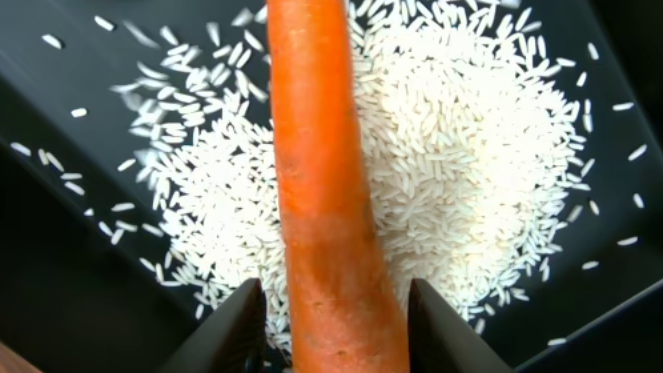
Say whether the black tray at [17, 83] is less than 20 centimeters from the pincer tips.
yes

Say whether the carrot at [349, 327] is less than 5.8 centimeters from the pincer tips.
yes

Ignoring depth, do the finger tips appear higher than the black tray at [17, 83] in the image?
no

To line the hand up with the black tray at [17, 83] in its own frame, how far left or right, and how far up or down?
left by 9.1 centimeters / up by 3.5 centimeters

